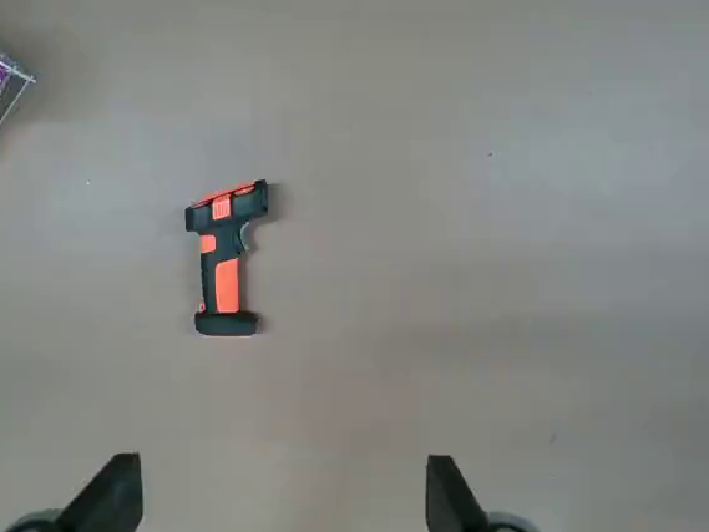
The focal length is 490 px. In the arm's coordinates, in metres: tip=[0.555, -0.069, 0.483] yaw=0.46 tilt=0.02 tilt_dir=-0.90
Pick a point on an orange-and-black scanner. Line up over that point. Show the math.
Orange-and-black scanner: pixel (219, 217)
Where the gripper would land: (310, 291)
Gap right in the picture ≈ -0.103 m
Gap up in the picture ≈ 0.094 m
Picture right, in the arm's axes = (cos(yaw), sin(yaw)) = (cos(0.46), sin(0.46)) = (0.896, 0.444)
Picture up, in the arm's axes = (-sin(yaw), cos(yaw)) = (-0.444, 0.896)
Move = gap right × picture right + gap up × picture up = -0.103 × (0.896, 0.444) + 0.094 × (-0.444, 0.896) = (-0.134, 0.038) m
Target = tip + move = (0.555, -0.069) + (-0.134, 0.038) = (0.421, -0.031) m
Length of the move = √((-0.134)² + 0.038²) = 0.139 m
Lined up before moving (within 0.02 m)? 0.139 ≥ 0.02, so no
